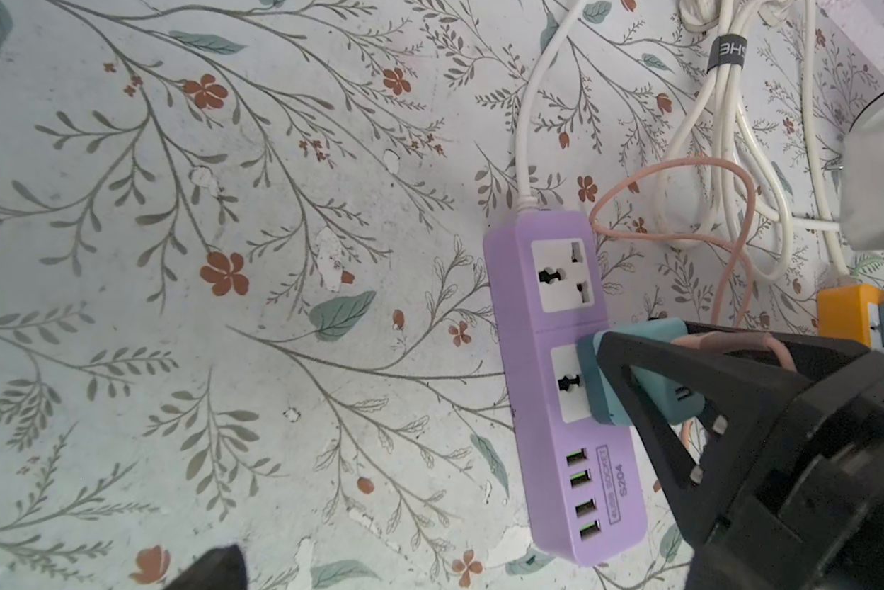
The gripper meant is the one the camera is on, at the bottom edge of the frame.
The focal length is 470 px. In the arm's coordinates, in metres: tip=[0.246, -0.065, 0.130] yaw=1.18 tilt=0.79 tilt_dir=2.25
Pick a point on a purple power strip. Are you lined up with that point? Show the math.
Purple power strip: at (567, 390)
Where the gripper would land if it went straight down: (354, 485)
Gap right in the image ≈ 0.088 m
Gap up in the image ≈ 0.037 m
Image right, in the arm's axes = (cos(yaw), sin(yaw)) = (cos(1.18), sin(1.18)) = (0.381, 0.925)
Image up, in the arm's axes = (-sin(yaw), cos(yaw)) = (-0.925, 0.381)
Move = gap right × image right + gap up × image up = 0.088 × (0.381, 0.925) + 0.037 × (-0.925, 0.381) = (-0.001, 0.095) m
New position = tip + move = (0.246, -0.065) + (-0.001, 0.095) = (0.245, 0.030) m
Distance to move = √((-0.001)² + 0.095²) = 0.095 m
Lined up (within 0.02 m)? 0.095 ≥ 0.02, so no
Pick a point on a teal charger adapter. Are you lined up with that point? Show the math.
Teal charger adapter: at (669, 399)
Where the gripper would land if it went straight down: (354, 485)
Gap right in the image ≈ 0.100 m
Gap up in the image ≈ 0.033 m
Image right, in the arm's axes = (cos(yaw), sin(yaw)) = (cos(1.18), sin(1.18)) = (0.381, 0.925)
Image up, in the arm's axes = (-sin(yaw), cos(yaw)) = (-0.925, 0.381)
Move = gap right × image right + gap up × image up = 0.100 × (0.381, 0.925) + 0.033 × (-0.925, 0.381) = (0.008, 0.105) m
New position = tip + move = (0.246, -0.065) + (0.008, 0.105) = (0.254, 0.040) m
Distance to move = √(0.008² + 0.105²) = 0.105 m
Lined up (within 0.02 m)? 0.105 ≥ 0.02, so no
